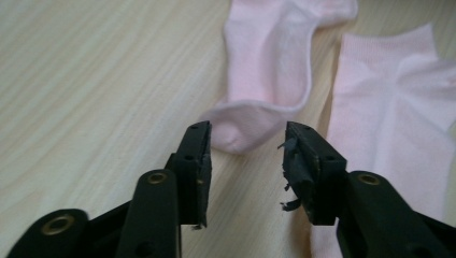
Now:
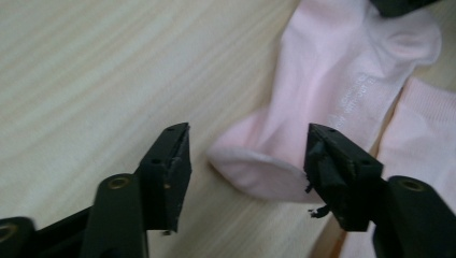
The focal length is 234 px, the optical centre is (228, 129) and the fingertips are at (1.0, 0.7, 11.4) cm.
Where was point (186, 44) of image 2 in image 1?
[153, 52]
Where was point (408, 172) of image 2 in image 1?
[360, 108]
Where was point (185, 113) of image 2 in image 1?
[162, 106]
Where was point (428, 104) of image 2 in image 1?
[363, 51]
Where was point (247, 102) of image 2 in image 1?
[213, 85]
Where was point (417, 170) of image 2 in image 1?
[367, 105]
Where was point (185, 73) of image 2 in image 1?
[156, 74]
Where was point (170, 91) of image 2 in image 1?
[146, 91]
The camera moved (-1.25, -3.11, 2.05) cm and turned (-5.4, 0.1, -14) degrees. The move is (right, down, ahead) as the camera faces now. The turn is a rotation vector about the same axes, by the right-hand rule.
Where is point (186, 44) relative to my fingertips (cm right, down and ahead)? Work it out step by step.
Same point in image 1: (153, 52)
Lens distortion: small
Without the rotation = (153, 52) rotated by (5.4, -0.1, 14) degrees = (174, 10)
Disparity in y = 10 - 44 = -34 px
Pixels from centre = 10 - 129 = -119 px
Depth = (focal length × move down - pixels from centre × move ahead) / disparity = (234 × (-3.11) - (-119) × 2.05) / (-34) = (-727.74 - (-243.95)) / (-34) = -483.79 / (-34) = 14.2 cm
Right of the camera = (x - centre x) × depth / focal length = (186 - 228) × 14.2 / 234 = -2.5 cm
Down from the camera = (y - centre y) × depth / focal length = (44 - 129) × 14.2 / 234 = -5.2 cm
From the fingertips = (right, down, depth) - fingertips = (-2.5, -5.2, 14.2) - (1.0, 0.7, 11.4) = (-3.5, -5.9, 2.8) cm
Between the fingers? no
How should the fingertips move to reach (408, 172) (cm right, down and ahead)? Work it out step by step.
Same point in image 1: (360, 108)
Lens distortion: small
Without the rotation = (360, 108) rotated by (5.4, -0.1, 14) degrees = (364, 119)
Disparity in y = 119 - 172 = -53 px
Pixels from centre = 119 - 129 = -10 px
Depth = (focal length × move down - pixels from centre × move ahead) / disparity = (234 × (-3.11) - (-10) × 2.05) / (-53) = (-727.74 - (-20.5)) / (-53) = -707.24 / (-53) = 13.3 cm
Right of the camera = (x - centre x) × depth / focal length = (408 - 228) × 13.3 / 234 = 10.2 cm
Down from the camera = (y - centre y) × depth / focal length = (172 - 129) × 13.3 / 234 = 2.4 cm
From the fingertips = (right, down, depth) - fingertips = (10.2, 2.4, 13.3) - (1.0, 0.7, 11.4) = (9.2, 1.7, 1.9) cm
Between the fingers? no
